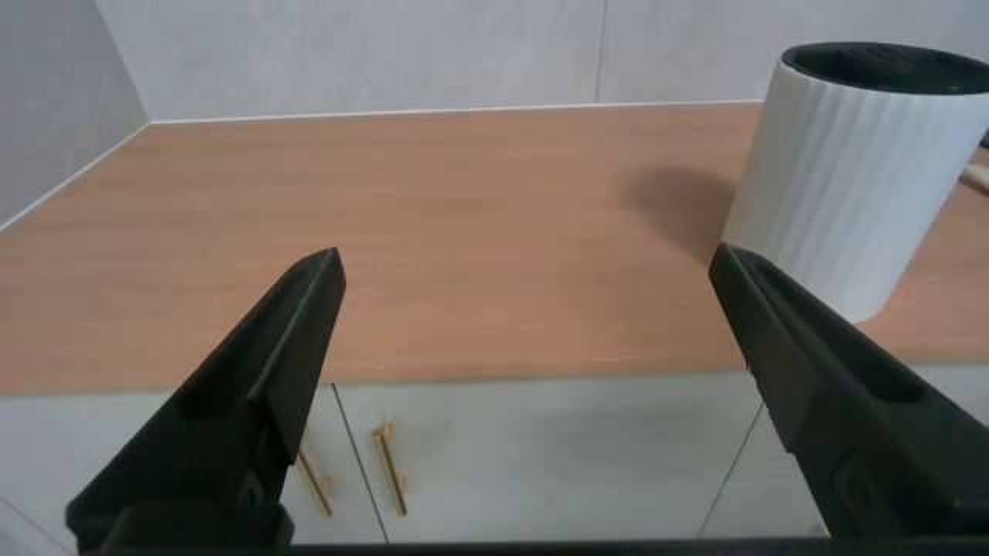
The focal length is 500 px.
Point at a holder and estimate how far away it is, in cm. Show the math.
Position in the image: (849, 170)
Edges: (764, 102), (940, 205)
Size in pixels = sqrt((940 - 764)**2 + (205 - 102)**2) = 204 px
Actual size ~ 15.0 cm
Distance = focal length * actual size / size in pixels = 500 * 15.0 / 204 = 36.8 cm
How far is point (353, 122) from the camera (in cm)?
84.9
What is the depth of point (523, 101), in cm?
89.1
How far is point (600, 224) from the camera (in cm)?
57.6
